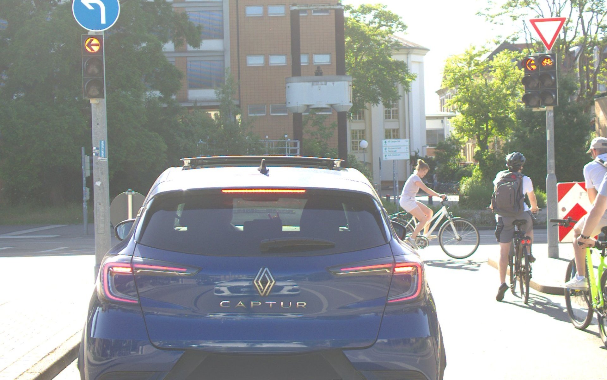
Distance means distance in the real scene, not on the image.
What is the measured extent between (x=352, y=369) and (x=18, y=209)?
50869 mm

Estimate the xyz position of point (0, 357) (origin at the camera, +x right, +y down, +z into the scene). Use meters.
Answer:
(-2.31, 1.30, 8.31)

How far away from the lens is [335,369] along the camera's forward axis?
4.84 m

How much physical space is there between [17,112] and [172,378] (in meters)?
47.1

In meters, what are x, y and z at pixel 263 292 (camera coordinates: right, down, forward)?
(-0.17, 0.47, 4.79)

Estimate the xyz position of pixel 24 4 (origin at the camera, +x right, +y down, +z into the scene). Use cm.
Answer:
(-1299, -844, 5077)

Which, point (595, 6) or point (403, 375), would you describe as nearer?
point (403, 375)

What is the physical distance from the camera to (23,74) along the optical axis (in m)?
51.0

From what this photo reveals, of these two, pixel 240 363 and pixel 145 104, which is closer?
pixel 240 363

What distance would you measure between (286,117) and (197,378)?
74.9 m

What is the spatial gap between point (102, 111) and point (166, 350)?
4868 cm

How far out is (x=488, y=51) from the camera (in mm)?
72593

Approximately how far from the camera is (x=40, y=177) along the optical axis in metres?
51.7

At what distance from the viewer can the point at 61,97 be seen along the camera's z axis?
5687 centimetres

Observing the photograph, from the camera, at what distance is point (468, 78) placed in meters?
78.9

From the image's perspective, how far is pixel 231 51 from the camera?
7940cm

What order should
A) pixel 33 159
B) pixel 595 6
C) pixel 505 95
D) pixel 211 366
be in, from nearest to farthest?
pixel 211 366 < pixel 33 159 < pixel 595 6 < pixel 505 95

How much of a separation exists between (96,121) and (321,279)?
48.1m

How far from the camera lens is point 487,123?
251 ft

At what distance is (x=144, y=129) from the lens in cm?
5536

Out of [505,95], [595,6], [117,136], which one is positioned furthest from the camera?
[505,95]

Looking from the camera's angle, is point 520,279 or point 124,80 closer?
point 520,279

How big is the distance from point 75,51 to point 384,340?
159 feet
